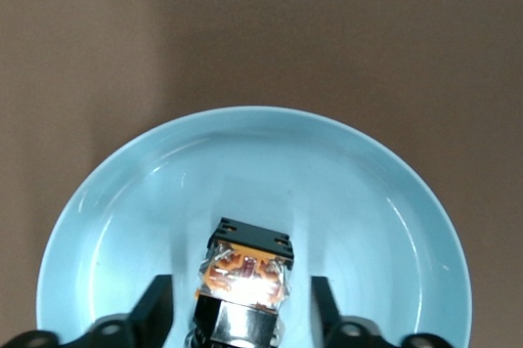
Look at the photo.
I need the distance between the fingertips and the blue plate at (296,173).
Options: 0.110 metres | 0.063 metres
0.063 metres
